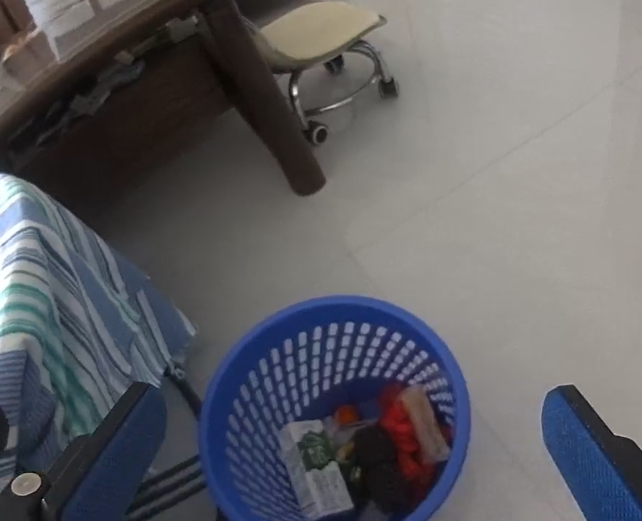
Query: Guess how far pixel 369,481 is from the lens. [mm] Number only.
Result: 498
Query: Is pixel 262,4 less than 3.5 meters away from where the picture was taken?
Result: Yes
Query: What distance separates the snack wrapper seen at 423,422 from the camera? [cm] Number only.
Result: 49.8
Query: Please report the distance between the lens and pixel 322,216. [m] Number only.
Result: 0.877
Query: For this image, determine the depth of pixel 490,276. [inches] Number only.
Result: 27.3
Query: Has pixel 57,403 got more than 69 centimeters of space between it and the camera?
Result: No
